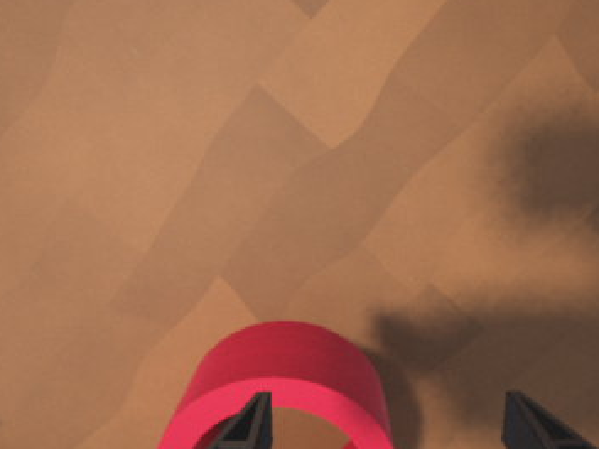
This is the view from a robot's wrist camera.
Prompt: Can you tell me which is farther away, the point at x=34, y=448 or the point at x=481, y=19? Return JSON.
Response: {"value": "point at x=34, y=448"}

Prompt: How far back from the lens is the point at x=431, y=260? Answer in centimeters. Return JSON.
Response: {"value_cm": 20.8}

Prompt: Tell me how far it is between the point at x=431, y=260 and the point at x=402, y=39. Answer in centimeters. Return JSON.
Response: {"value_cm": 9.8}

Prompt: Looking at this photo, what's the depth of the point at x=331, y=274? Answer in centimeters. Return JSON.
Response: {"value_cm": 21.3}

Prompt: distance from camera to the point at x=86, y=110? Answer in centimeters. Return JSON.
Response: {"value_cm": 20.2}

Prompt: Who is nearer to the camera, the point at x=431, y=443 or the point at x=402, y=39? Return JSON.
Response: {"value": "point at x=402, y=39"}

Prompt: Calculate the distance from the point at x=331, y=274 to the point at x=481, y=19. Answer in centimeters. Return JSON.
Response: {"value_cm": 12.7}

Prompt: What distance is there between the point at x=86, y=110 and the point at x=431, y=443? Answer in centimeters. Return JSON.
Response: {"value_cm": 23.2}

